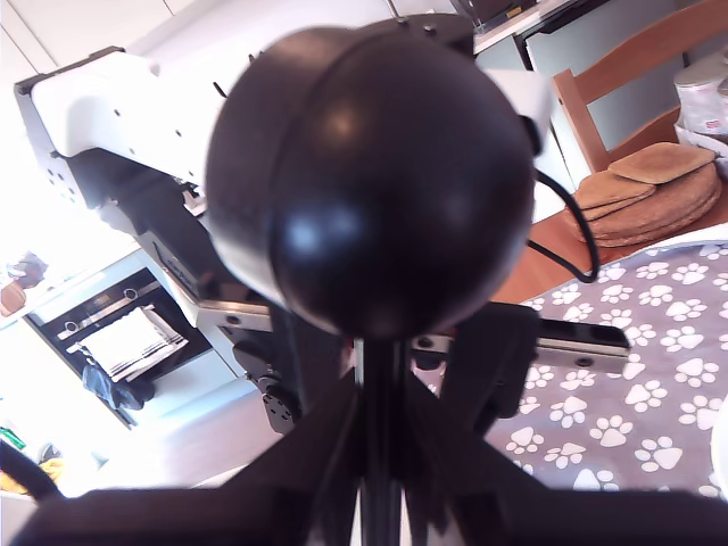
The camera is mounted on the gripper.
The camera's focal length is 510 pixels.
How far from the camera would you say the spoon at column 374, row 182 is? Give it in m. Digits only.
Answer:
0.071
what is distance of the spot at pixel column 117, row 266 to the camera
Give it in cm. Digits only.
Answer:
243.5
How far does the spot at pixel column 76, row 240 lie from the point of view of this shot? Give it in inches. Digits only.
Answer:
101.3
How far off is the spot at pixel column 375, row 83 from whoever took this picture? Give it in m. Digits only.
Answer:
0.072
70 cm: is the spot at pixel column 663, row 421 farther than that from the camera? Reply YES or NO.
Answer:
NO
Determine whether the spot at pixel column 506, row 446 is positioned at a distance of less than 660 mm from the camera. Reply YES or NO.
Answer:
YES
